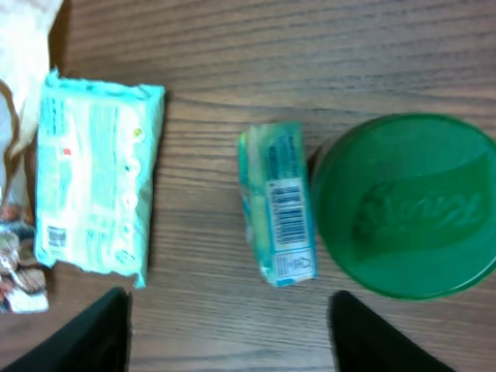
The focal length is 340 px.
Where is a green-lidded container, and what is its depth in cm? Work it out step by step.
Pixel: (417, 194)
Endpoints: (394, 116), (442, 296)
Size in pixels = √((442 − 394)² + (296 − 116)²) = 186 px
Physical size ≈ 6.4 cm
Depth = focal length × physical size / size in pixels = 340 × 6.4 / 186 = 11.7 cm
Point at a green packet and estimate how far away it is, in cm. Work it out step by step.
Pixel: (273, 163)
Endpoints: (267, 124), (286, 284)
Size in pixels = √((286 − 267)² + (284 − 124)²) = 161 px
Physical size ≈ 7.3 cm
Depth = focal length × physical size / size in pixels = 340 × 7.3 / 161 = 15.4 cm
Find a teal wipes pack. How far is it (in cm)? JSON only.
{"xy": [100, 117], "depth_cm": 18.7}
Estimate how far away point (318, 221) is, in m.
0.12
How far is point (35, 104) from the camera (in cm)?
20.8
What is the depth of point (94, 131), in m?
0.19
